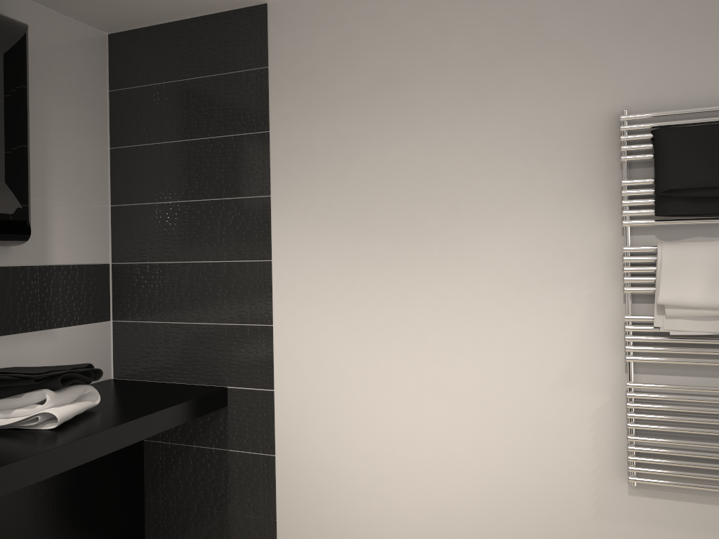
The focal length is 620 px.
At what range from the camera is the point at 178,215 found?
9.43 ft

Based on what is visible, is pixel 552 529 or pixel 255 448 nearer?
pixel 552 529

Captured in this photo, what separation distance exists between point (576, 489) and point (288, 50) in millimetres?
2068

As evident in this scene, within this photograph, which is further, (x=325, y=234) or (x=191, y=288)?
(x=191, y=288)

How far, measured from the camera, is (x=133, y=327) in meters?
2.97

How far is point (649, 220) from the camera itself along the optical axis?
6.87ft

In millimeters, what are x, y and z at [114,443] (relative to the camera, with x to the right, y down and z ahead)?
(-842, 668, 2140)

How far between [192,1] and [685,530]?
2776 mm

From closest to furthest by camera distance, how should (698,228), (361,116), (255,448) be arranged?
(698,228), (361,116), (255,448)

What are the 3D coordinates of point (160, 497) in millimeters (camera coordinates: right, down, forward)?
(-930, 1160, 2908)

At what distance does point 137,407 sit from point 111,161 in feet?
4.11

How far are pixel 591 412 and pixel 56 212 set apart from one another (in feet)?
7.67

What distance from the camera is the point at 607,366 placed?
2.18 meters

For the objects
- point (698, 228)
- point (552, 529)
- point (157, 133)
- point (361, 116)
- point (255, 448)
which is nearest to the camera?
point (698, 228)

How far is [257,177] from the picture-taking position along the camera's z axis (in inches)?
107

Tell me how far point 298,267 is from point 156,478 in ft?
4.07

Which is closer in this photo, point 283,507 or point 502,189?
point 502,189

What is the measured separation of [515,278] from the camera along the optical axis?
2303 millimetres

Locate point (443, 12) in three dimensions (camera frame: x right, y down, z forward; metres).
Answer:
(0.32, -0.91, 2.41)

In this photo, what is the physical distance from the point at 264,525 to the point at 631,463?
153 cm

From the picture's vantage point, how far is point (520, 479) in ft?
7.53

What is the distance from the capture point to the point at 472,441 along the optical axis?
2361 mm

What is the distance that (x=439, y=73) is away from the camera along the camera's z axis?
241 centimetres
